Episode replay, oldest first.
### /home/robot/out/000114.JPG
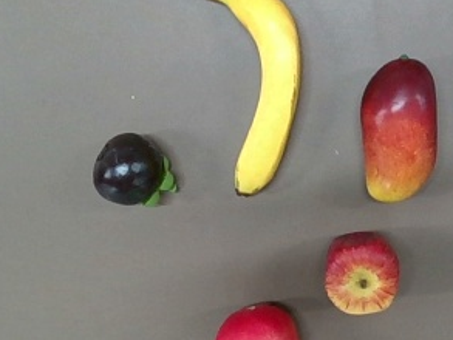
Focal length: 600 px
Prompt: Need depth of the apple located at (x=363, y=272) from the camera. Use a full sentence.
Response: The z-distance from the camera to the apple located at (x=363, y=272) is 48.7 centimetres.

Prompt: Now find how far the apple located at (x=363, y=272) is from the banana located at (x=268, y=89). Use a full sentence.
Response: The estimated distance from the apple located at (x=363, y=272) to the banana located at (x=268, y=89) is 17.2 centimetres.

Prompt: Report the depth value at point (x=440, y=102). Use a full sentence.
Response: The estimated depth of point (x=440, y=102) from the camera is 50.6 centimetres.

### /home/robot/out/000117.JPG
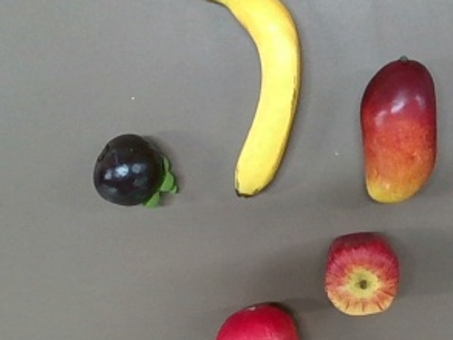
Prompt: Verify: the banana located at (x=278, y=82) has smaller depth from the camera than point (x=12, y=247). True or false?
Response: True

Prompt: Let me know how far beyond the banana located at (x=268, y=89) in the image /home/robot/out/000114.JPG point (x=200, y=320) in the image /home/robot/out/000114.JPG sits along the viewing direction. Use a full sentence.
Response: Seen from the camera, point (x=200, y=320) in the image /home/robot/out/000114.JPG lies further off than the banana located at (x=268, y=89) in the image /home/robot/out/000114.JPG by about 8.9 centimetres.

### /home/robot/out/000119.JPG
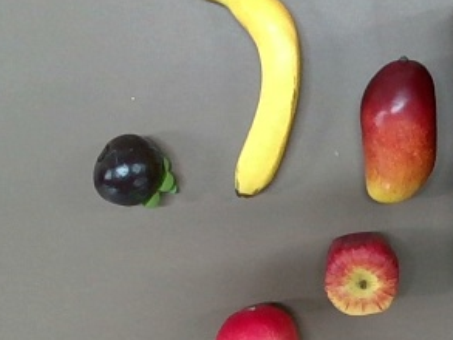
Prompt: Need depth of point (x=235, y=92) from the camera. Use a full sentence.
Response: From where the picture was taken, point (x=235, y=92) is about 54.3 centimetres away.

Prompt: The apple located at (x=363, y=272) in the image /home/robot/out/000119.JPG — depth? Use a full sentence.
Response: The apple located at (x=363, y=272) in the image /home/robot/out/000119.JPG has a depth from the camera of 48.9 centimetres.

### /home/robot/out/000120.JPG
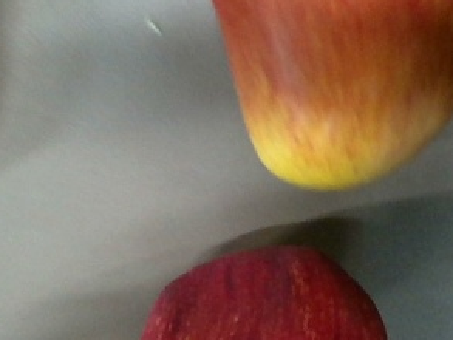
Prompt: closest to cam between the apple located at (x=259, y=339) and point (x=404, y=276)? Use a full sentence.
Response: Between point (x=404, y=276) and the apple located at (x=259, y=339), the nearer to the camera turns out to be the apple located at (x=259, y=339).

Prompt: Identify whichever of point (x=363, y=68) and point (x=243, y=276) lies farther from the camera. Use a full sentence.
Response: Comparing how far point (x=363, y=68) and point (x=243, y=276) are from the camera, the farther is point (x=243, y=276).

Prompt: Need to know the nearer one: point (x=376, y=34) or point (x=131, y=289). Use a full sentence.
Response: Looking at point (x=376, y=34) and point (x=131, y=289), the camera sits closer to point (x=376, y=34).

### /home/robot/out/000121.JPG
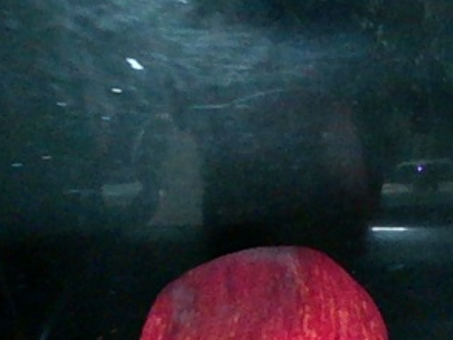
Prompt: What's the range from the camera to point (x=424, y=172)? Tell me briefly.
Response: The depth of point (x=424, y=172) is 17.4 centimetres.

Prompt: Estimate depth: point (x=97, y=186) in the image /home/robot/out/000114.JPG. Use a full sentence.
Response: The camera depth at point (x=97, y=186) in the image /home/robot/out/000114.JPG is 53.0 centimetres.

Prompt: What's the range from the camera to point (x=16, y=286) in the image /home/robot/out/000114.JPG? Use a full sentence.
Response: Point (x=16, y=286) in the image /home/robot/out/000114.JPG is at a depth of 62.2 centimetres.

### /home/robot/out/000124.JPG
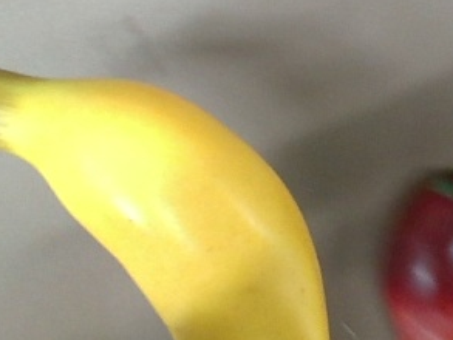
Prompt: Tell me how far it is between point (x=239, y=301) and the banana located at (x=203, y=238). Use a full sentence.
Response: Going straight from point (x=239, y=301) to the banana located at (x=203, y=238) covers 1.7 centimetres.

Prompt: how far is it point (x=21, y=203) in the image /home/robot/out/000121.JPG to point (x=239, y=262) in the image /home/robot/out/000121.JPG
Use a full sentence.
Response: Going straight from point (x=21, y=203) in the image /home/robot/out/000121.JPG to point (x=239, y=262) in the image /home/robot/out/000121.JPG covers 8.1 centimetres.

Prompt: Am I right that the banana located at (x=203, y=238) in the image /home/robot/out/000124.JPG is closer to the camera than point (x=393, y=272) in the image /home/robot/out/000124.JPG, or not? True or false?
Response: True

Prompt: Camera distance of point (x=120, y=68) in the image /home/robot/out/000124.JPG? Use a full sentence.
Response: The z-distance from the camera to point (x=120, y=68) in the image /home/robot/out/000124.JPG is 26.6 centimetres.

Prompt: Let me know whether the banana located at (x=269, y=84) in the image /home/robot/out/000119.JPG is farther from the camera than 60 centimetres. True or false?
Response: False

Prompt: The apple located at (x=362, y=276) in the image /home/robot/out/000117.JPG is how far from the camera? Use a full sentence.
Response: From where the picture was taken, the apple located at (x=362, y=276) in the image /home/robot/out/000117.JPG is about 48.9 centimetres away.

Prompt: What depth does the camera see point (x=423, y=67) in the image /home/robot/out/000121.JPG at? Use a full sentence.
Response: Along the camera's viewing axis, point (x=423, y=67) in the image /home/robot/out/000121.JPG is 15.8 centimetres out.

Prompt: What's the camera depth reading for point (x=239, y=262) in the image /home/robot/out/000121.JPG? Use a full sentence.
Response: From where the picture was taken, point (x=239, y=262) in the image /home/robot/out/000121.JPG is about 15.5 centimetres away.

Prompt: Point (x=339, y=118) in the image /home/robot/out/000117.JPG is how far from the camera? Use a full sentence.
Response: From the lens, point (x=339, y=118) in the image /home/robot/out/000117.JPG is about 52.8 centimetres away.

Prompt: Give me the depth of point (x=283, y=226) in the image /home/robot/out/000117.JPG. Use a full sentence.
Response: Measured from the camera, point (x=283, y=226) in the image /home/robot/out/000117.JPG is 55.7 centimetres away.

